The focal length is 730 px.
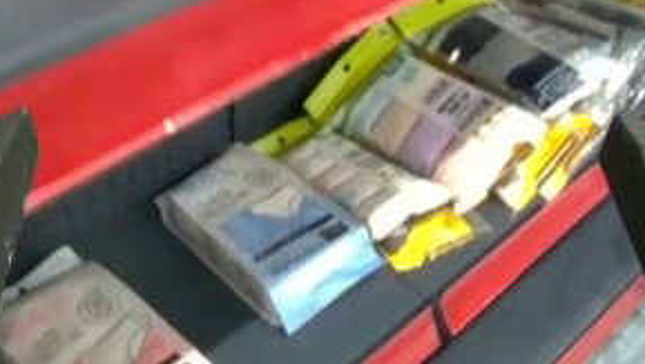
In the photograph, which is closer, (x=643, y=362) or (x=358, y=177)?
(x=358, y=177)

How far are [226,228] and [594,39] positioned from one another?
1.745ft

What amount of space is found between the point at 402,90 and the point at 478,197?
0.147 meters

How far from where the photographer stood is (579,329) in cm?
116.0

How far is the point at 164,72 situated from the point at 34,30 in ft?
0.156

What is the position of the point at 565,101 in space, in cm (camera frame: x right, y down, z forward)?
(24.8, -8.3, 77.7)

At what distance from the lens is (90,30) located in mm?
247

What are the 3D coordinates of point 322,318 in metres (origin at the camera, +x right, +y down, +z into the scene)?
(-0.002, 0.123, 0.672)

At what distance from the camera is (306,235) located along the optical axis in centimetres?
68.3

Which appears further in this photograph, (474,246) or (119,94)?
(474,246)

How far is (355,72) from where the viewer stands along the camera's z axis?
851 millimetres

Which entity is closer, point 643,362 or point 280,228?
point 280,228

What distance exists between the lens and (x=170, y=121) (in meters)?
0.274

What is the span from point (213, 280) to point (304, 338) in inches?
4.09

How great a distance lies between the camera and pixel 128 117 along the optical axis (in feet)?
0.860

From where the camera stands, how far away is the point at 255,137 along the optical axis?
84.1cm

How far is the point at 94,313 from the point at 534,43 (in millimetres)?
541

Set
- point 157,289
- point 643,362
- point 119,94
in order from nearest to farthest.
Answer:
point 119,94 → point 157,289 → point 643,362

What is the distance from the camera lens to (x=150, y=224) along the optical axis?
0.737 metres

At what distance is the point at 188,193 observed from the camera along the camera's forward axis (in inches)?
28.35

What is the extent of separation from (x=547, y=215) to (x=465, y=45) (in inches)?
8.16

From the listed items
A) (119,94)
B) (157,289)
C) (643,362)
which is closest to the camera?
(119,94)

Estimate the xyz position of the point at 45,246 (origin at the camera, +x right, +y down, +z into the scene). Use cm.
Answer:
(-27.3, 6.4, 70.5)
